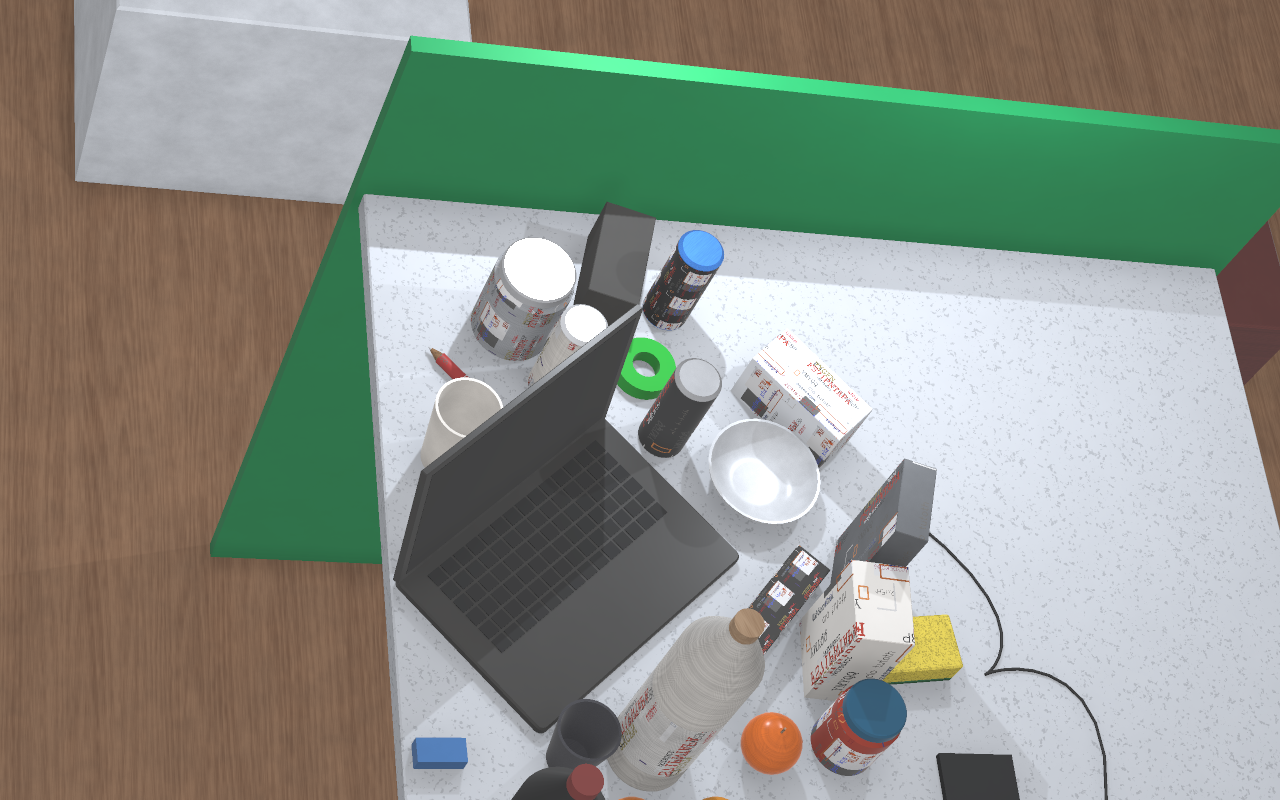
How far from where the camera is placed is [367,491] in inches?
140.63

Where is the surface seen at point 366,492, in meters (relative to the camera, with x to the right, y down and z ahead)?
(-0.368, 0.125, 3.574)

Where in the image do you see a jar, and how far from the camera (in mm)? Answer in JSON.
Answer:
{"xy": [858, 727], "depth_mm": 2690}

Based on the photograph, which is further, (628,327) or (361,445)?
(361,445)

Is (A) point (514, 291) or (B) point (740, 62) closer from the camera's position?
(A) point (514, 291)

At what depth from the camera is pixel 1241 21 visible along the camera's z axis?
4887 millimetres

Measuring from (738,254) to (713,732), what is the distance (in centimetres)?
69.8

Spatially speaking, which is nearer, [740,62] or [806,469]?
[806,469]

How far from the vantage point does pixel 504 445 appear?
2677mm

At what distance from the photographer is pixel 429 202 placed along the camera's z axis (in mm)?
2973

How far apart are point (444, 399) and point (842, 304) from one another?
56.0 centimetres

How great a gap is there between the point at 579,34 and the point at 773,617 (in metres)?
1.798

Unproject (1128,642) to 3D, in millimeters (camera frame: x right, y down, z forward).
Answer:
(547, 272, 2972)

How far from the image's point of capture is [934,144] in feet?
9.801

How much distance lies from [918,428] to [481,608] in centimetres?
59.8

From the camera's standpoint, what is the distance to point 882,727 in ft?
8.849

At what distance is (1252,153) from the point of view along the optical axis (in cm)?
307.5

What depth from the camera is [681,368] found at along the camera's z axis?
2801 millimetres
